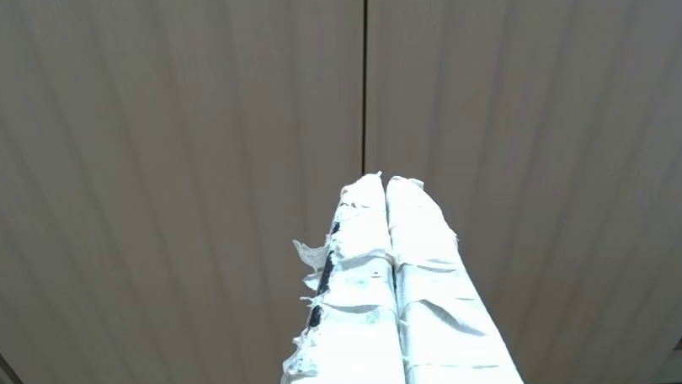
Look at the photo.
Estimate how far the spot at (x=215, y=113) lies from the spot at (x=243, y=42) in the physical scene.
2.5 inches
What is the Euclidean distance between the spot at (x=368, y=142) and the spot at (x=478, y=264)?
8.0 inches
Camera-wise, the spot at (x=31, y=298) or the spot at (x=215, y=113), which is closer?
the spot at (x=215, y=113)
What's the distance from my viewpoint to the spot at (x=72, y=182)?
18.5 inches
